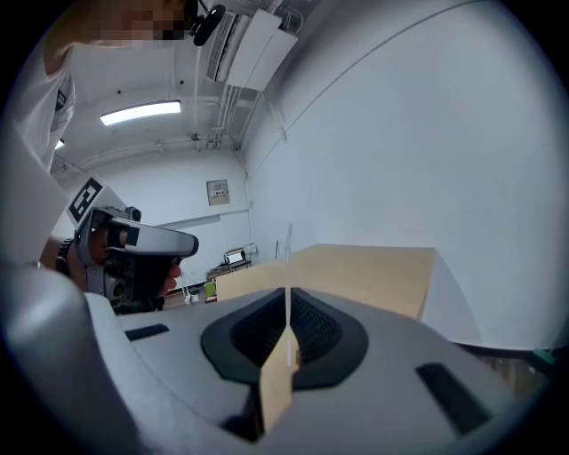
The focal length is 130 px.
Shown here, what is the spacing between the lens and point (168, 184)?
2104 millimetres

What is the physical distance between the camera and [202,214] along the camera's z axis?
7.979 feet

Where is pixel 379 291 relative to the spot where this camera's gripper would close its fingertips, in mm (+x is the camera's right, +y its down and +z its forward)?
(329, 183, 282)

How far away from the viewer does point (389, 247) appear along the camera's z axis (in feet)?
2.39

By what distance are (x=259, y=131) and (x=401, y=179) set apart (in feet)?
7.21

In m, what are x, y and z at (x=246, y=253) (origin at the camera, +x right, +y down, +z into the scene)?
(-0.901, 0.662, 2.864)

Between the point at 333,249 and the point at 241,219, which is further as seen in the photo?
the point at 241,219

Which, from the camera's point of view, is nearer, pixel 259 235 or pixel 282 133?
pixel 282 133

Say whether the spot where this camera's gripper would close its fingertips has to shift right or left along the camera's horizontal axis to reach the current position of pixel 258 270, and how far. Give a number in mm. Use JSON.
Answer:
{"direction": "left", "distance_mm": 192}

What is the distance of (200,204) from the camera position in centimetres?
241.9

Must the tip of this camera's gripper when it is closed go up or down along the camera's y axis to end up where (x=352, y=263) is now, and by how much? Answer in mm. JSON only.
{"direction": "down", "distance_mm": 162}

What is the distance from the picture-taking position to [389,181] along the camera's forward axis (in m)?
0.67

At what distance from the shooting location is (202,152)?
95.58 inches

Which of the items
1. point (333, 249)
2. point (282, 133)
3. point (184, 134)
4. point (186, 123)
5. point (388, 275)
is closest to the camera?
point (388, 275)

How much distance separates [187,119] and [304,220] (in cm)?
268.2

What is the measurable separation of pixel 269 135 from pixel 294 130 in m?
0.61

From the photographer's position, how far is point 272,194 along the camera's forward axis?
1.95 m

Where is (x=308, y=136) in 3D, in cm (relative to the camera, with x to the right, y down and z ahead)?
(19.8, -84.2, 115.0)

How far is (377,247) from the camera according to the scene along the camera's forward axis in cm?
79.5

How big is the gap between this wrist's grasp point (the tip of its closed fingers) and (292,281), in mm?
573

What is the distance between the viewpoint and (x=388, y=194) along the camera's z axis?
698 millimetres

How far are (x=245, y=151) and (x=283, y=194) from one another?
5.789 ft

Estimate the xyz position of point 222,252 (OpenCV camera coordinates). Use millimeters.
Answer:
(-1375, 616, 2657)

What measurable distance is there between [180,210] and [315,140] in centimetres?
265.9

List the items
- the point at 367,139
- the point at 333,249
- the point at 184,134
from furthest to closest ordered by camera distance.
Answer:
the point at 184,134 > the point at 333,249 > the point at 367,139

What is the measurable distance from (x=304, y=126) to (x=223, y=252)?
266.9cm
